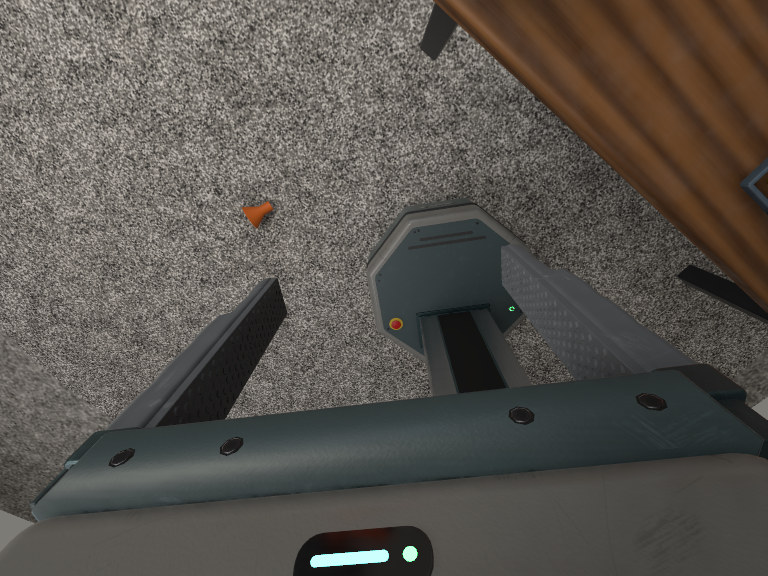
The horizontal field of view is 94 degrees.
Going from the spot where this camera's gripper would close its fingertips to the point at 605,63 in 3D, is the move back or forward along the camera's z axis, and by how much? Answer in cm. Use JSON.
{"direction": "forward", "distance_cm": 28.7}

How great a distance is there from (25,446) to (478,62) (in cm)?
277.9

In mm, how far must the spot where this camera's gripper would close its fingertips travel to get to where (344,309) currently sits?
1331

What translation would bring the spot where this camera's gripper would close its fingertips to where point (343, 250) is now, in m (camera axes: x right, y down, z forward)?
(-0.166, -0.146, 1.213)

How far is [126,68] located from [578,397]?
5.310 ft

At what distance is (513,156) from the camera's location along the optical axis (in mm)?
1277

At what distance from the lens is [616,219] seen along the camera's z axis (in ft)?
4.463

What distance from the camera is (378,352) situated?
160.6 cm

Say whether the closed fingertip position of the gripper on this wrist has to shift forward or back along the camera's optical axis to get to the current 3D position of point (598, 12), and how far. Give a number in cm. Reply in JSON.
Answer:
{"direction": "forward", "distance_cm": 26.4}

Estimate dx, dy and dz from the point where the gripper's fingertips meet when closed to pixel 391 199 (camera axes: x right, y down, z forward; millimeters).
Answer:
(25, -330, 1133)

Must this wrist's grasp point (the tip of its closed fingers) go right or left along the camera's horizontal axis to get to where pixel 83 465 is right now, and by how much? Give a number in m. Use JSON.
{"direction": "left", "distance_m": 0.066}

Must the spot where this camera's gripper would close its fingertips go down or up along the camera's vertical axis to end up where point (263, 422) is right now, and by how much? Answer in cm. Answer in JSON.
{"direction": "down", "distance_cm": 3.4}

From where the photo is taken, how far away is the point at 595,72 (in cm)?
49.9

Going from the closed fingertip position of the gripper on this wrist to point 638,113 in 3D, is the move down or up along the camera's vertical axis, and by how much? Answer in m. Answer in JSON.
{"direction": "up", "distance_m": 0.251}

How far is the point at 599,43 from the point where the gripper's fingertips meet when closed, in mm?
521

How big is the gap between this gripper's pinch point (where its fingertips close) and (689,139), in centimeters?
59.8

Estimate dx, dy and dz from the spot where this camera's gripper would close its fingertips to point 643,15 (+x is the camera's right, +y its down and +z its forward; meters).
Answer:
(0.343, -0.359, 0.265)

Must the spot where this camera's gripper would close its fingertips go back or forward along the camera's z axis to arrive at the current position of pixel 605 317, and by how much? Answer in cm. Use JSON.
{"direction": "back", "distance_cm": 9.4}

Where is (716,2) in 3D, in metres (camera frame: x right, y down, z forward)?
(0.437, -0.376, 0.467)

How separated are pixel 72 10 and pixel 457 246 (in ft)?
4.703
